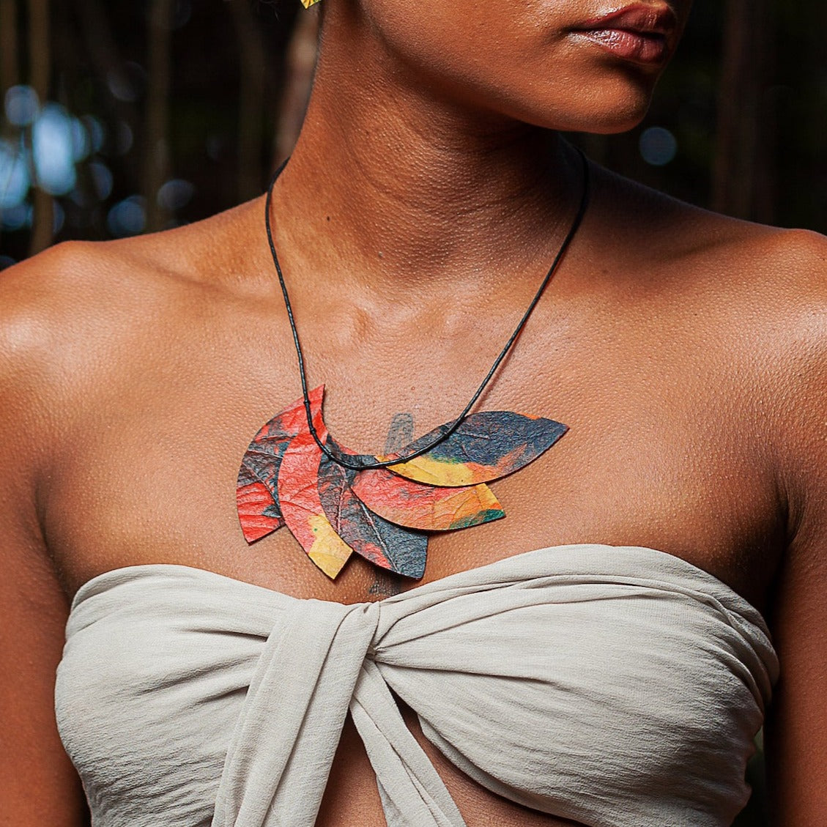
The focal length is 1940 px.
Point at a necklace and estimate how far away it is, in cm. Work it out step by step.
Position in the image: (384, 483)
Opposite edges: (242, 529), (553, 420)
Span in the image = √((553 - 242)² + (529 - 420)²) = 330 px
Actual span ≈ 13.0 cm
Depth = focal length · actual span / span in the image = 1940 · 13.0 / 330 = 76.4 cm
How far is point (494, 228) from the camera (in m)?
0.815
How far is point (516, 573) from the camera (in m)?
0.731
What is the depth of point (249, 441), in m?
0.790
